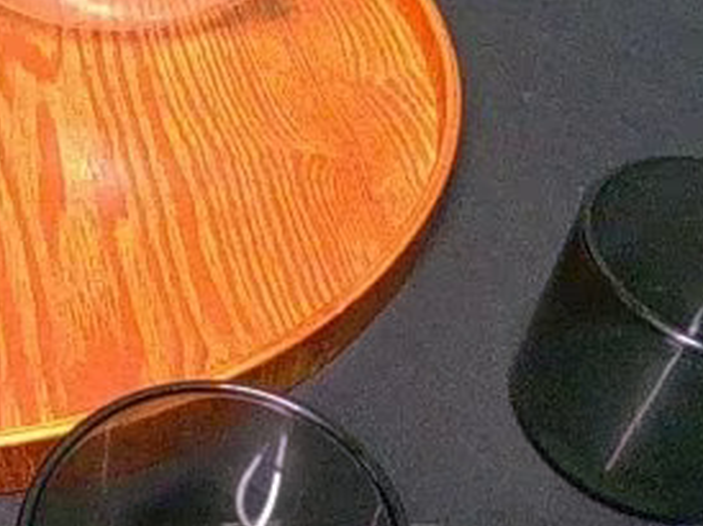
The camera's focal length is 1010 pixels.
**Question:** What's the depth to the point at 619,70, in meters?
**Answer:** 0.370m

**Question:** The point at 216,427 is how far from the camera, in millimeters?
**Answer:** 189mm

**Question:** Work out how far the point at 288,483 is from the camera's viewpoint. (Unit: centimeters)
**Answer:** 19.1cm

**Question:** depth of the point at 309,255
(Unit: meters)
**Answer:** 0.288m

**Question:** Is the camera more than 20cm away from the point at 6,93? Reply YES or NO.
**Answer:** YES

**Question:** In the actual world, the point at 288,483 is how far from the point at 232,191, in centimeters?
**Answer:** 13.0cm

